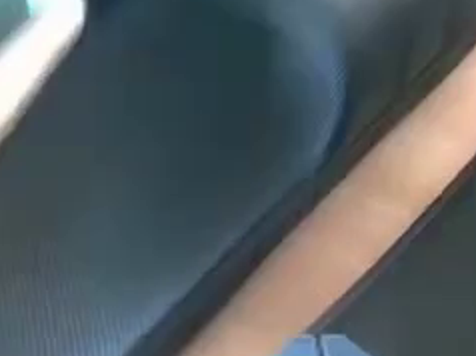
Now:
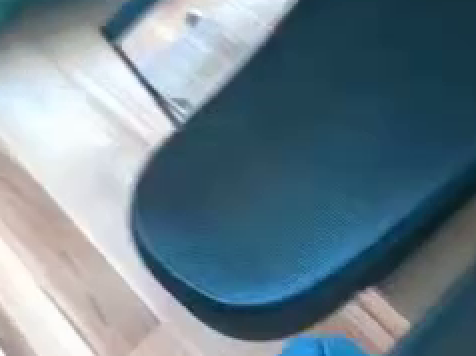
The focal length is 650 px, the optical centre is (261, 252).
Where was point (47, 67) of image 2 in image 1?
out of view
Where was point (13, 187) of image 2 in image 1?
out of view
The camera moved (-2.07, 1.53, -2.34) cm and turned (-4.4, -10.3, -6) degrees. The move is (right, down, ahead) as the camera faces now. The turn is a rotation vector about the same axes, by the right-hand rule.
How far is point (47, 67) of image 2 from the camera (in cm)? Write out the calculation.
In image 1: out of view, so can't triangulate
Depth ≈ 49.3 cm
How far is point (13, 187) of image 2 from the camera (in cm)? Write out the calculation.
In image 1: out of view, so can't triangulate
Depth ≈ 46.3 cm
